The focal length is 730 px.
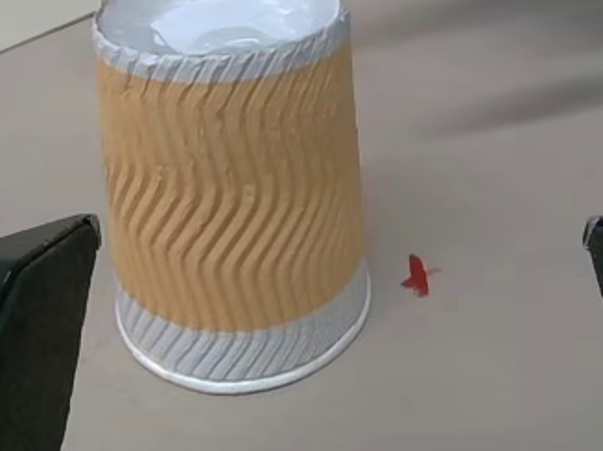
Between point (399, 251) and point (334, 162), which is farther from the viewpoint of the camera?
point (399, 251)

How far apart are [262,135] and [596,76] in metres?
0.195

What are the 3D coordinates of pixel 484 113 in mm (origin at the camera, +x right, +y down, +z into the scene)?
(68, -42, 273)

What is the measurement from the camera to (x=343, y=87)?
0.161m

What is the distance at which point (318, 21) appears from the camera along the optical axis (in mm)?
155

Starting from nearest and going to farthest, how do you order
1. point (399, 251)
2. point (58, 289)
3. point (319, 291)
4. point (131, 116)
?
point (58, 289)
point (131, 116)
point (319, 291)
point (399, 251)

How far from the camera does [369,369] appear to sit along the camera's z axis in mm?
187

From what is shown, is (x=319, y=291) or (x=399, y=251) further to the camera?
(x=399, y=251)

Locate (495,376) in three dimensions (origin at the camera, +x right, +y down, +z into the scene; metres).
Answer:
(0.048, 0.038, 0.184)

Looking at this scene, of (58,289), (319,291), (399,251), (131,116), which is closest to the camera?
(58,289)

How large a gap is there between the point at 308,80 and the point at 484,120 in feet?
0.448

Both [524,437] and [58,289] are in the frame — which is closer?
[58,289]

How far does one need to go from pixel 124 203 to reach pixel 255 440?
63 millimetres

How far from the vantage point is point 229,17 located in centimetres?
15.6

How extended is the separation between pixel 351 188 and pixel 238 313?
0.040m

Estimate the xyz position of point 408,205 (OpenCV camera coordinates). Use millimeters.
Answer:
(34, -7, 234)

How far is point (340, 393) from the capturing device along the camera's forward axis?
0.598 feet

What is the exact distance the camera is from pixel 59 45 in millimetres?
326

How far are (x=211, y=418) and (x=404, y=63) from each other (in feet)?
0.599

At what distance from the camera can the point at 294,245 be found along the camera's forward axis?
167 mm

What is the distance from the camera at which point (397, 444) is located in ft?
0.559

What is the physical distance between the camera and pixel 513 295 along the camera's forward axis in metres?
0.205

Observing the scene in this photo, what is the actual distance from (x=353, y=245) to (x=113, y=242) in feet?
0.196
